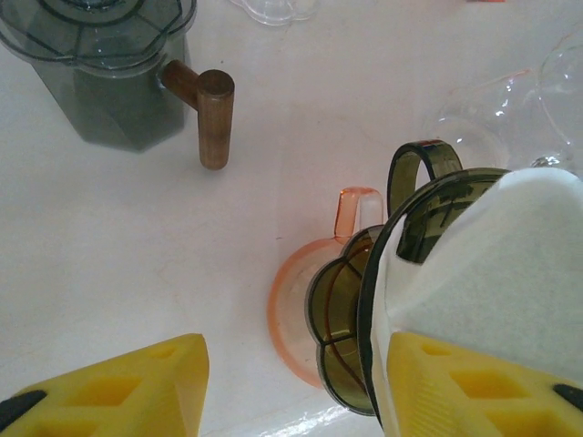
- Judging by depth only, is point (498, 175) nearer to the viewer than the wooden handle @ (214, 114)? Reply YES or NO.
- YES
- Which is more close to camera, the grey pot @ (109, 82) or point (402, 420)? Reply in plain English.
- Out of the grey pot @ (109, 82) and point (402, 420), closest to the camera is point (402, 420).
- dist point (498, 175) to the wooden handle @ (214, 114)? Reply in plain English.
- Measured in 3D, the distance from point (498, 175) to the wooden handle @ (214, 114) is 0.137 m.
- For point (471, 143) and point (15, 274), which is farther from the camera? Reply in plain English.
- Ranking point (471, 143) and point (15, 274) by depth, the farther comes out as point (471, 143).
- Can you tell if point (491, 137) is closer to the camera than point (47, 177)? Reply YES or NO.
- NO
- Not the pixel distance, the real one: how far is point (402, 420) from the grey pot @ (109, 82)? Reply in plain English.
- The real-world distance between point (402, 420) and the grey pot @ (109, 82) is approximately 0.189 m.
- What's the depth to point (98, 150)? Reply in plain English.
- The distance between the lens and point (98, 150) is 0.247 m.
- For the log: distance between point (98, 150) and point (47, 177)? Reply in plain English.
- The estimated distance from point (47, 177) to point (98, 150) is 0.036 m.
